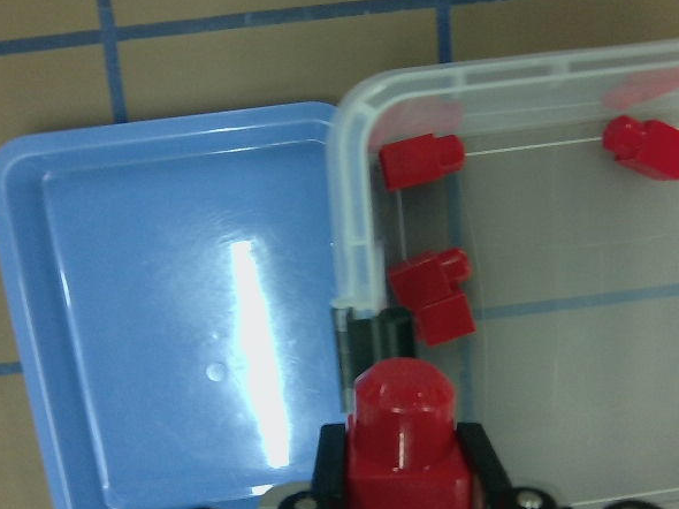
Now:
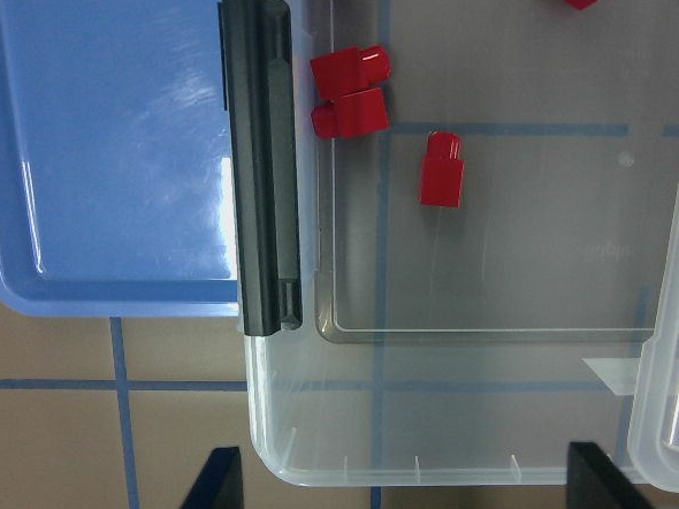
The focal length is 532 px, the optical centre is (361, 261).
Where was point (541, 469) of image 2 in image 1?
out of view
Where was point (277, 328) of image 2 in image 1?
out of view
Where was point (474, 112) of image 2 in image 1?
[556, 290]
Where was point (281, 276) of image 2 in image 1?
out of view
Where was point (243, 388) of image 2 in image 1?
out of view
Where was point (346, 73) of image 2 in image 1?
[425, 281]
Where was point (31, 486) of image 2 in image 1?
out of view
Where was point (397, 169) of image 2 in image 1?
[480, 354]
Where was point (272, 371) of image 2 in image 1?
out of view
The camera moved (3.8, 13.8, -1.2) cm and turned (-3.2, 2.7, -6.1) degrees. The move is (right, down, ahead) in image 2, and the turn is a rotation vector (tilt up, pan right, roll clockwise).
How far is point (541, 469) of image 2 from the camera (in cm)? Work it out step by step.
Same point in image 1: out of view, so can't triangulate
Depth by eye ≈ 32.3 cm
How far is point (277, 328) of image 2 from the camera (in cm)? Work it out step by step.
Same point in image 1: out of view, so can't triangulate
Depth by eye ≈ 29.7 cm
